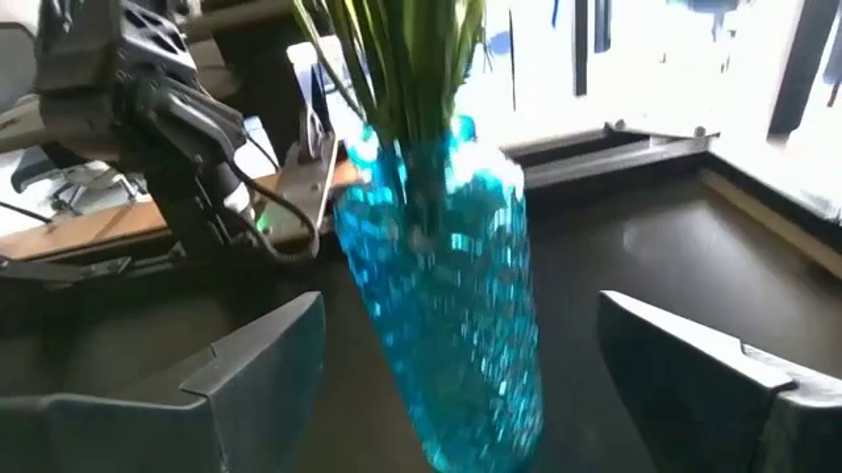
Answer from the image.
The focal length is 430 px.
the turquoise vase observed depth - 12 centimetres
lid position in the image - not in the image
